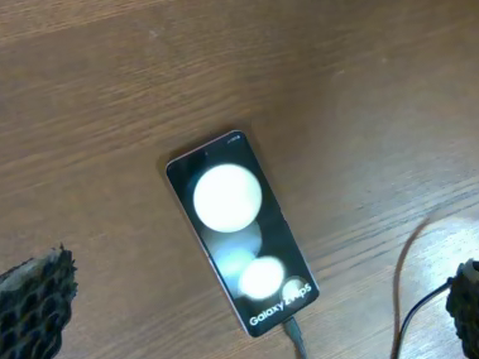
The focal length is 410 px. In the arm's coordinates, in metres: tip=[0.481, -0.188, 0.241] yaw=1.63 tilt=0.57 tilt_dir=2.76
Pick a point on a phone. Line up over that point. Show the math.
Phone: pixel (215, 176)
Going straight down, the gripper lands at: (187, 192)
Offset right in the picture: about 0.022 m
Offset up in the picture: about 0.013 m
Picture right, in the arm's axes = (cos(yaw), sin(yaw)) = (cos(1.63), sin(1.63)) = (-0.059, 0.998)
Picture up, in the arm's axes = (-sin(yaw), cos(yaw)) = (-0.998, -0.059)
Move = offset right * picture right + offset up * picture up = 0.022 * (-0.059, 0.998) + 0.013 * (-0.998, -0.059) = (-0.014, 0.021) m
Goal = tip + move = (0.481, -0.188) + (-0.014, 0.021) = (0.467, -0.167) m
Length of the move = sqrt((-0.014)^2 + 0.021^2) = 0.025 m
Lined up to begin with (within 0.02 m)? 0.025 >= 0.02, so no
